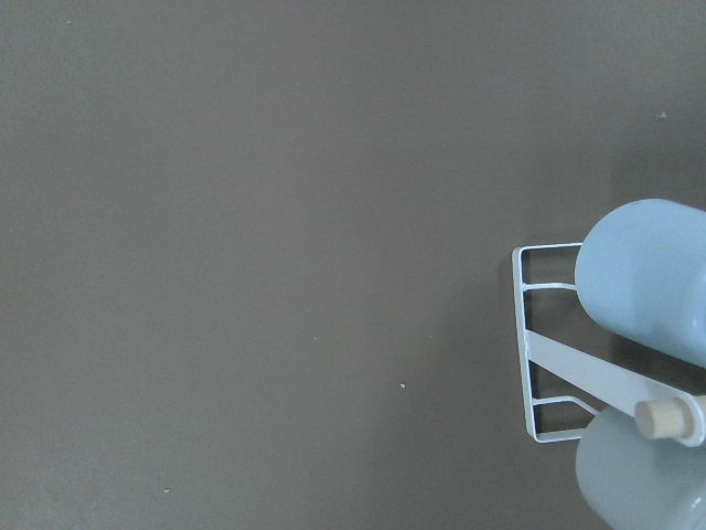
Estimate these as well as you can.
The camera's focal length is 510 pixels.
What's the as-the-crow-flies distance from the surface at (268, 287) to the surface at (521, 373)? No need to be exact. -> About 8 in.
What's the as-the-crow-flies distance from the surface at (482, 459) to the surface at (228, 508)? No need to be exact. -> About 8 in.
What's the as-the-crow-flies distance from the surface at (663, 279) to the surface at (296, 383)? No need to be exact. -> About 10 in.
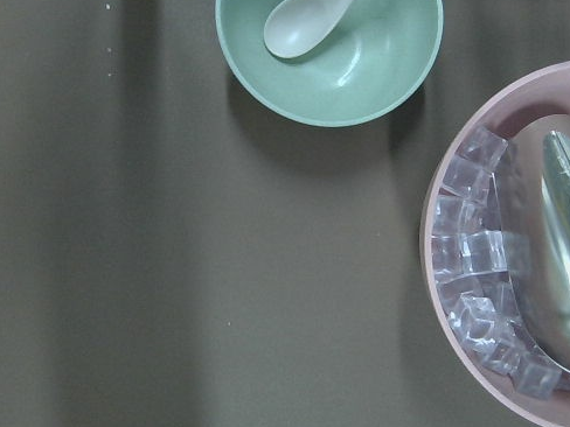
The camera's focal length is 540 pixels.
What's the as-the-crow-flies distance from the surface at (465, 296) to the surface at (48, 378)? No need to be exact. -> About 10 in.
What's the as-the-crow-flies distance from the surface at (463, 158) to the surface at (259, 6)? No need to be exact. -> About 6 in.
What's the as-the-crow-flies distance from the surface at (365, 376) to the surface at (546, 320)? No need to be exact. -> About 5 in.
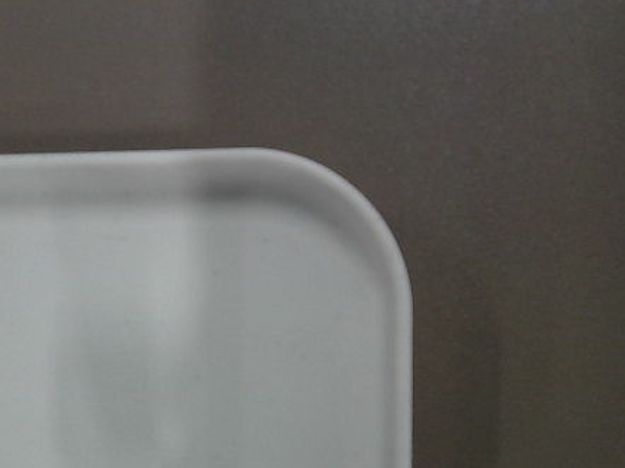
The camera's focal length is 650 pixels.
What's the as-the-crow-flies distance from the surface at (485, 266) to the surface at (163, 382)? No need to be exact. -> About 3 in.
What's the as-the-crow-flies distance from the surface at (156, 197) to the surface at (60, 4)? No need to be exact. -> About 2 in.
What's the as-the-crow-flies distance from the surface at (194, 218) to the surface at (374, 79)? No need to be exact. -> About 2 in.
